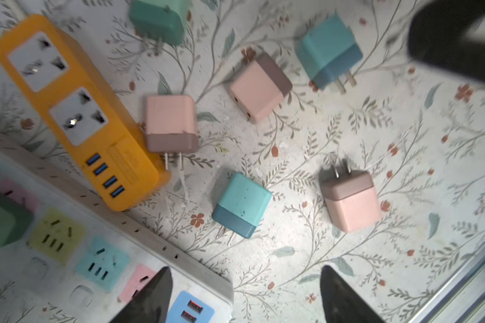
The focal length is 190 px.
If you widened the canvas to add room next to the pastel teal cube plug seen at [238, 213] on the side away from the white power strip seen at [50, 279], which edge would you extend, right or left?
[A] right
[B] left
[A] right
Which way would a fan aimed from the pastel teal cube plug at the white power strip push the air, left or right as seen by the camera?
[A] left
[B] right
[A] left
